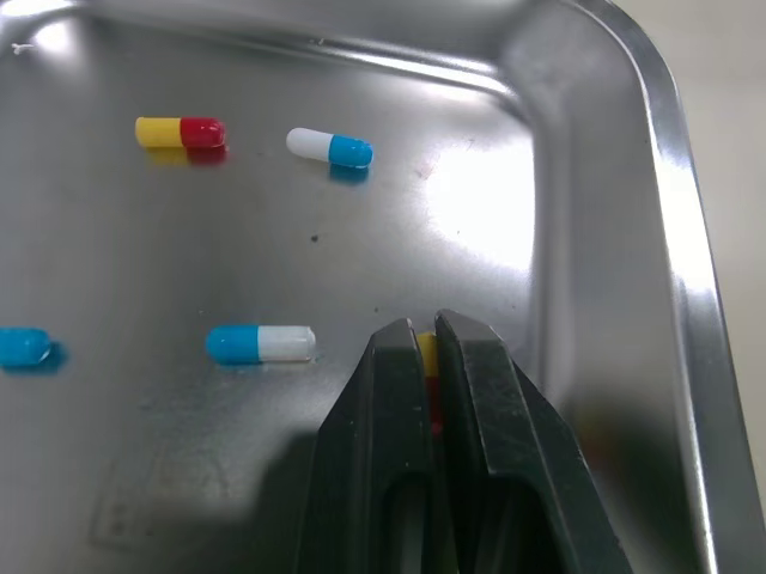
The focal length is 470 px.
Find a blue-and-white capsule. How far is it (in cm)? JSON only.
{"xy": [341, 150], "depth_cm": 12.2}
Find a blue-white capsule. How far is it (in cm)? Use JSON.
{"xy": [232, 343], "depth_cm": 9.6}
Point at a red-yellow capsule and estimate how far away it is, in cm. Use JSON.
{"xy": [156, 132], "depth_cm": 11.9}
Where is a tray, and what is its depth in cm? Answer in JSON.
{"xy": [524, 202], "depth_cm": 12.5}
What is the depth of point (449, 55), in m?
0.144
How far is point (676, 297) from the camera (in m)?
0.089
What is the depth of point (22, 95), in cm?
12.6
